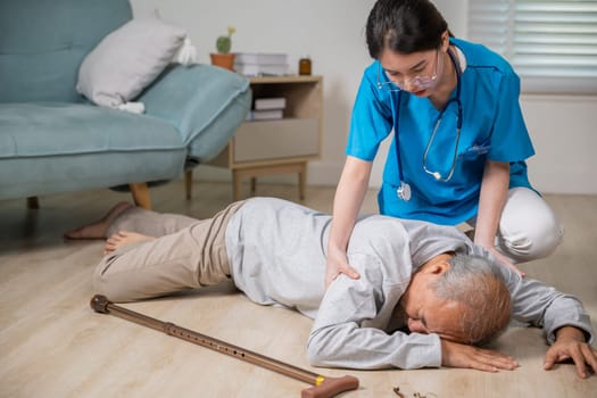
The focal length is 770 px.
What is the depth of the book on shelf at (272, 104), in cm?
342.2
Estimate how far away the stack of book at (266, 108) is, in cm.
342.0
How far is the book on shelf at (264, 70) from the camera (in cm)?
340.2
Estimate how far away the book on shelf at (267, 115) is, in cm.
341.4
